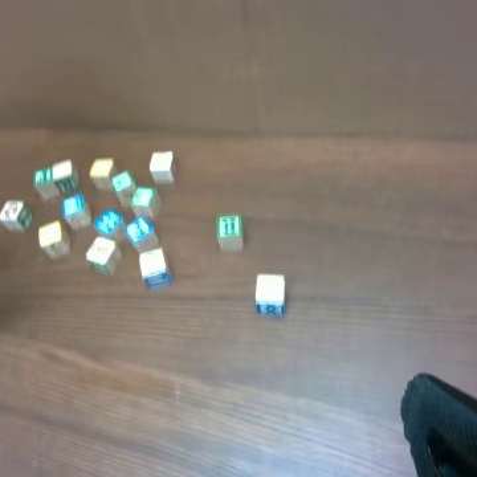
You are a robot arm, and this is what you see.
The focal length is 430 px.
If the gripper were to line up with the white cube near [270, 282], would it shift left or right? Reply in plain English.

The white cube near [270, 282] lies to the gripper's right.

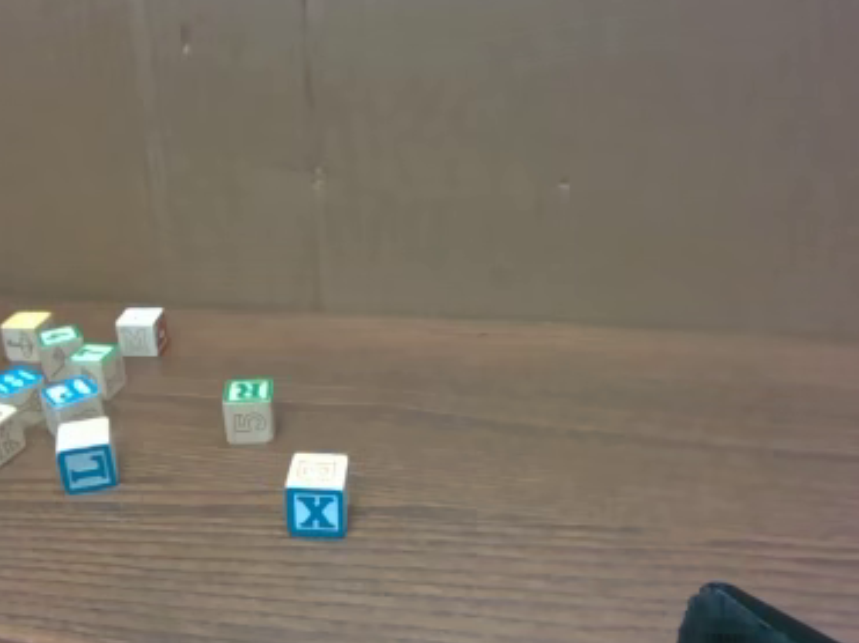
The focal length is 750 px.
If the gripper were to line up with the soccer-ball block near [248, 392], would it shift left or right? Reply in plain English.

The soccer-ball block near [248, 392] lies to the gripper's left.

